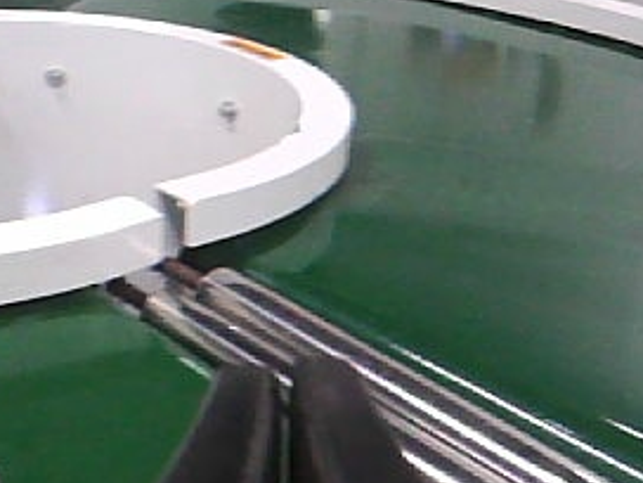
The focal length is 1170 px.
From the viewpoint of this photo, the spot at pixel x=169, y=290 is 706 mm away.
From the viewpoint of this photo, the spot at pixel x=187, y=91 is 1126 mm away.
From the viewpoint of this photo, the spot at pixel x=596, y=8 is 1446 mm away.
From the viewpoint of this photo, the spot at pixel x=634, y=460 is 582 mm away.
